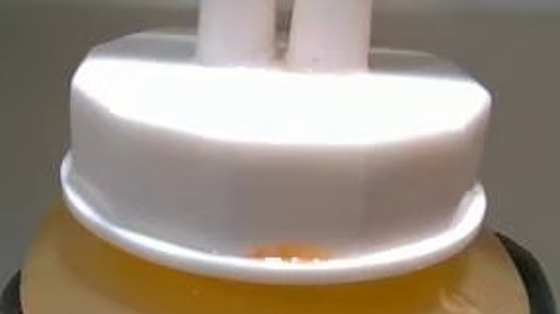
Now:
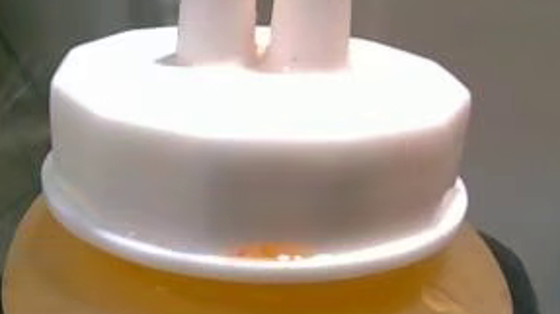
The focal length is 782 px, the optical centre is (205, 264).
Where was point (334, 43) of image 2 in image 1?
moved
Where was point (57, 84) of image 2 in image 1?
on the gripper
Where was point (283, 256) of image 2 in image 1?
moved
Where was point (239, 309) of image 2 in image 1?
moved
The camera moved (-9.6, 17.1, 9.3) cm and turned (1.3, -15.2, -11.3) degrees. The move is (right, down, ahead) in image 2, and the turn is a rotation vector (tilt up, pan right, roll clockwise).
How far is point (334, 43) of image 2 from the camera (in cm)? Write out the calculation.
Same point in image 1: it moved, so can't triangulate
Depth: about 6.3 cm
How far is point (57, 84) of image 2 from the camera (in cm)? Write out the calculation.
Same point in image 1: it moves with the camera, so can't triangulate
Depth: about 6.4 cm
